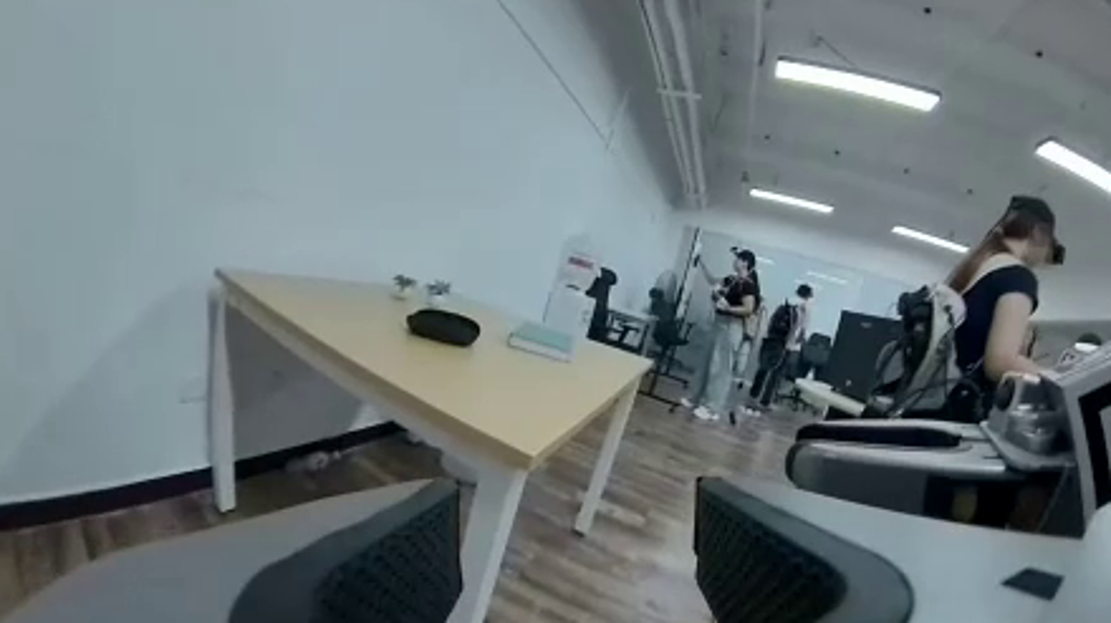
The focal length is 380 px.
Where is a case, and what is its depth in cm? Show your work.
Pixel: (445, 324)
Endpoints: (407, 319), (478, 334)
Size in the image = sqrt((478 - 407)^2 + (334 - 319)^2) = 73 px
Actual size: about 16.8 cm
Distance = focal length * actual size / size in the image = 380 * 16.8 / 73 = 87.5 cm
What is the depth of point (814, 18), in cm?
264.5
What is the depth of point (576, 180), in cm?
292.2
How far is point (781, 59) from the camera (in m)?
2.378
